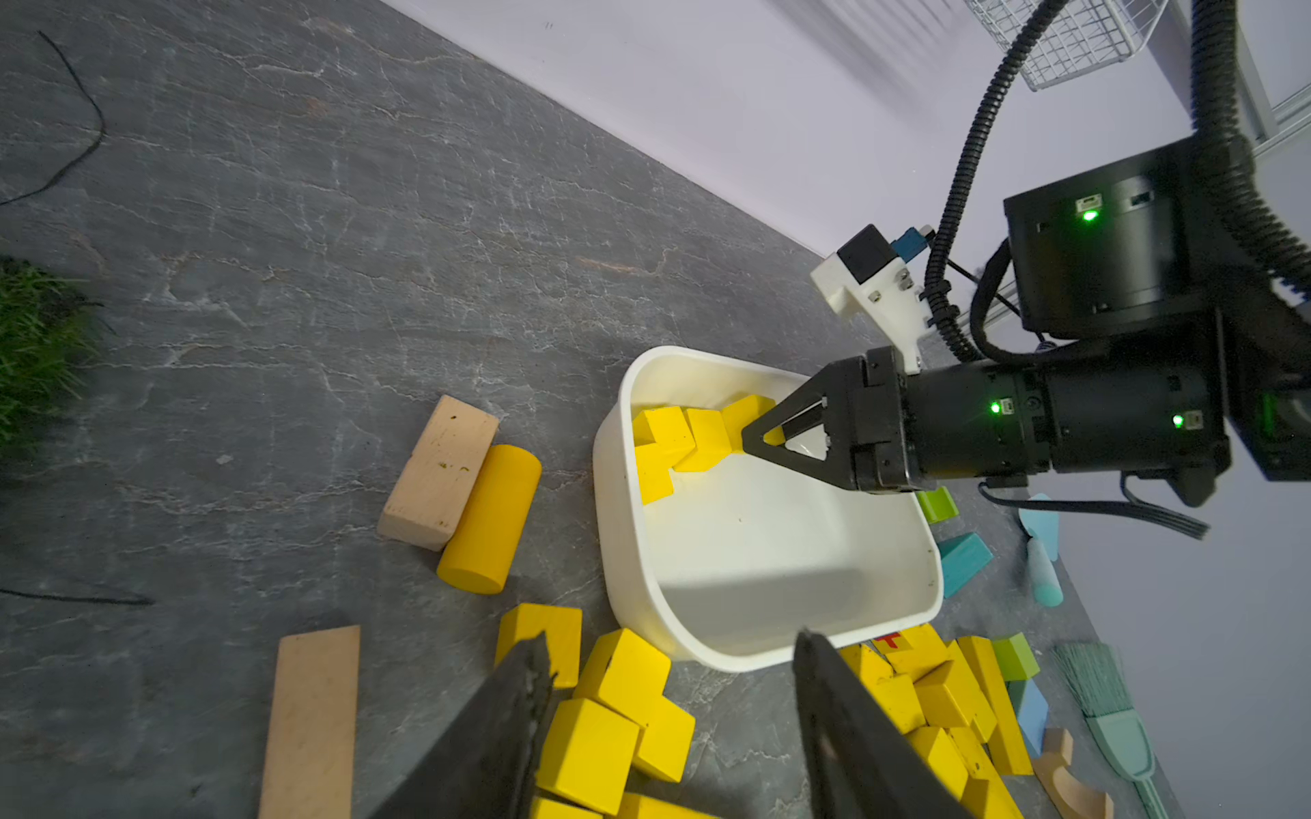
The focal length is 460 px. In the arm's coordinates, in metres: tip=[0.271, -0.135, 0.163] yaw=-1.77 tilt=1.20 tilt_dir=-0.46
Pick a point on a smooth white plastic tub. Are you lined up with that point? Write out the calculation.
Smooth white plastic tub: pixel (762, 555)
Going straight down, the gripper lands at: (467, 720)
Error right in the picture ~ 0.177 m
Error up in the picture ~ 0.099 m
Picture right, in the arm's axes = (cos(yaw), sin(yaw)) = (cos(-1.77), sin(-1.77)) = (-0.198, -0.980)
Picture up, in the arm's axes = (-sin(yaw), cos(yaw)) = (0.980, -0.198)
Move = error right * picture right + error up * picture up = 0.177 * (-0.198, -0.980) + 0.099 * (0.980, -0.198) = (0.062, -0.193) m
Goal = tip + move = (0.271, -0.135) + (0.062, -0.193) = (0.333, -0.328) m
Length of the move = sqrt(0.062**2 + (-0.193)**2) = 0.203 m
Lined up (within 0.02 m)? 0.203 >= 0.02, so no
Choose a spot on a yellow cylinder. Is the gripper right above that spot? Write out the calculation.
Yellow cylinder: pixel (480, 550)
Going straight down, the gripper lands at: (467, 720)
Error right in the picture ~ -0.015 m (as if seen from straight overhead; perspective puts the point's pixel right of the landing spot)
Error up in the picture ~ 0.056 m
Picture right, in the arm's axes = (cos(yaw), sin(yaw)) = (cos(-1.77), sin(-1.77)) = (-0.198, -0.980)
Picture up, in the arm's axes = (-sin(yaw), cos(yaw)) = (0.980, -0.198)
Move = error right * picture right + error up * picture up = -0.015 * (-0.198, -0.980) + 0.056 * (0.980, -0.198) = (0.058, 0.004) m
Goal = tip + move = (0.271, -0.135) + (0.058, 0.004) = (0.329, -0.131) m
Length of the move = sqrt(0.058**2 + 0.004**2) = 0.058 m
Lined up (within 0.02 m)? 0.058 >= 0.02, so no
